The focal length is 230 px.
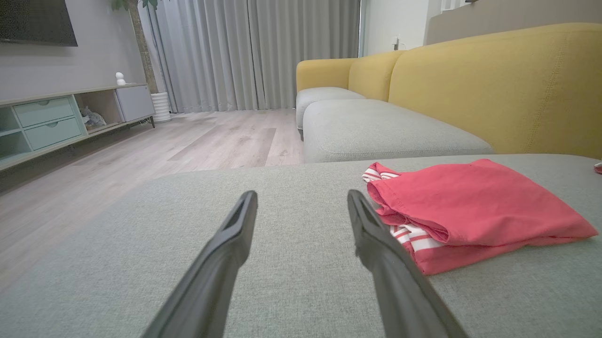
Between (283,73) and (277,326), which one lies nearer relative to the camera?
(277,326)

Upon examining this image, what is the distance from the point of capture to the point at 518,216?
23.0cm

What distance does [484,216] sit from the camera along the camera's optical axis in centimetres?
23.8

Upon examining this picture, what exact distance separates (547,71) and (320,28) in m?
3.19

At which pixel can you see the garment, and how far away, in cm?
(471, 207), 25.2 cm

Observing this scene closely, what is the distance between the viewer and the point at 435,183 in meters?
0.28

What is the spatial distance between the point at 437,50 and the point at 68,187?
6.848ft

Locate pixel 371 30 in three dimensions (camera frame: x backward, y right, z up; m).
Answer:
(-2.683, 0.847, 1.780)

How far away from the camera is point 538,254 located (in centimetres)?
21.8

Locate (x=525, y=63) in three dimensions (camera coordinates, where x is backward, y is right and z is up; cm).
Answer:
(-61.3, 63.6, 33.1)

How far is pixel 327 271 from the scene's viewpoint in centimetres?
21.7

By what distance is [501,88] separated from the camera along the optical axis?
0.69 m

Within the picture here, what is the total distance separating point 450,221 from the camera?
0.22 m

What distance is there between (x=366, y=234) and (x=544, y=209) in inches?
11.81

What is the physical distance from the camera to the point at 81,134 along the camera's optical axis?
1683 millimetres

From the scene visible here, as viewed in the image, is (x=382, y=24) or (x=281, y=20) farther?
(x=281, y=20)

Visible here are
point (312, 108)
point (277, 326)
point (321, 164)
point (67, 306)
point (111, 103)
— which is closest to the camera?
point (277, 326)

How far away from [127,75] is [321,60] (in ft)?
7.44
